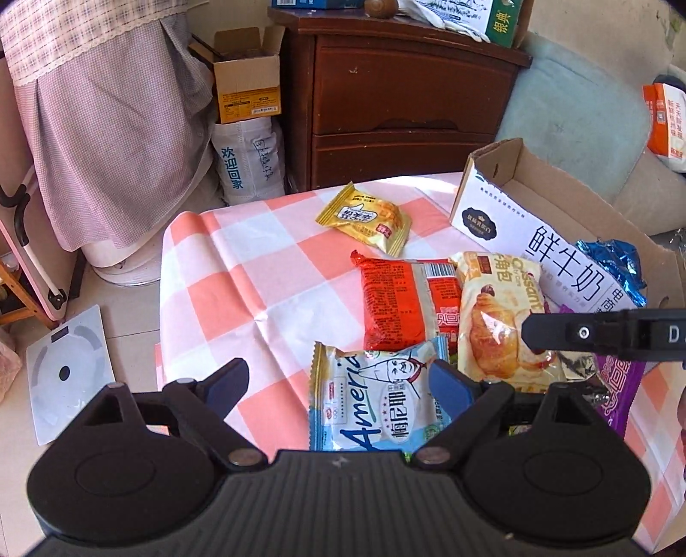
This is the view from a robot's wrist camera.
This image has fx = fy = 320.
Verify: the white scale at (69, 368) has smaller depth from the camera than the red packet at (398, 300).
no

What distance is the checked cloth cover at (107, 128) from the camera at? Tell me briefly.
The camera sees the checked cloth cover at (107, 128) at a depth of 36.5 cm.

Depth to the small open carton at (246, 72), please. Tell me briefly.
The camera sees the small open carton at (246, 72) at a depth of 48.3 cm.

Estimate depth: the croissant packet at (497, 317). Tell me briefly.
The z-distance from the camera to the croissant packet at (497, 317) is 18.7 cm.

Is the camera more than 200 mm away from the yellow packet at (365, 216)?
yes

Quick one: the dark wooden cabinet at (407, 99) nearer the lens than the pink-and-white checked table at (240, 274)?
no

